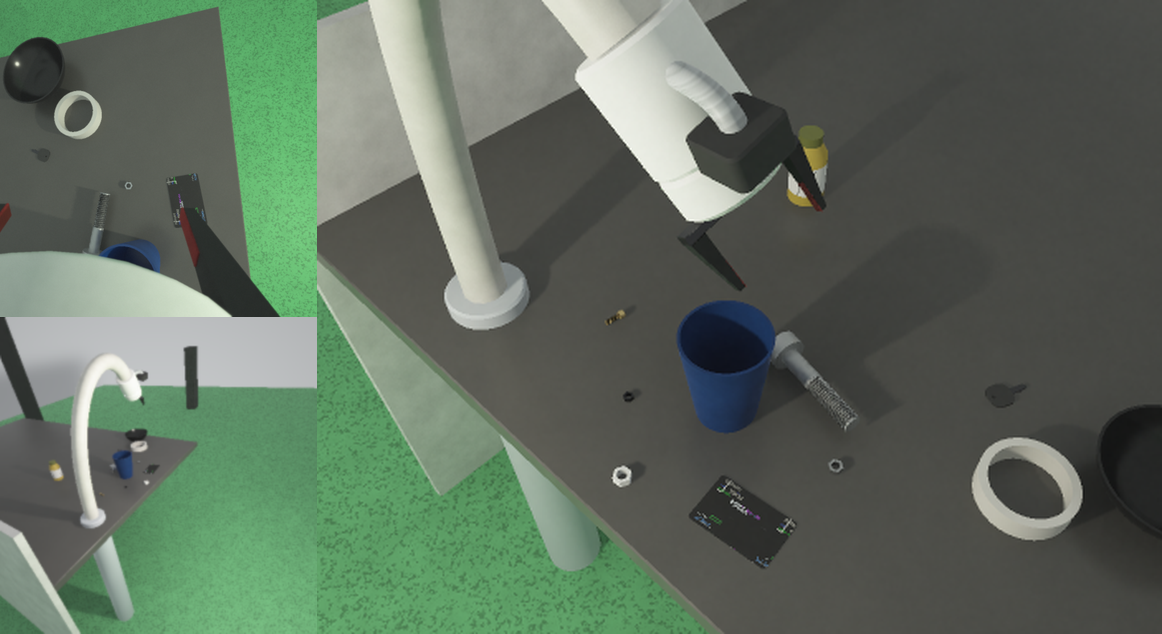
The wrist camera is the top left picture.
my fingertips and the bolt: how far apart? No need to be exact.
Around 33 cm to the bolt.

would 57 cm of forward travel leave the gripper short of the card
No

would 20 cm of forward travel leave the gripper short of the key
Yes

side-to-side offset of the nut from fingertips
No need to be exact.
Just about 2 cm to the right.

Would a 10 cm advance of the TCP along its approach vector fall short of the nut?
Yes

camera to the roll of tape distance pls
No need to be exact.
It's about 48 cm away.

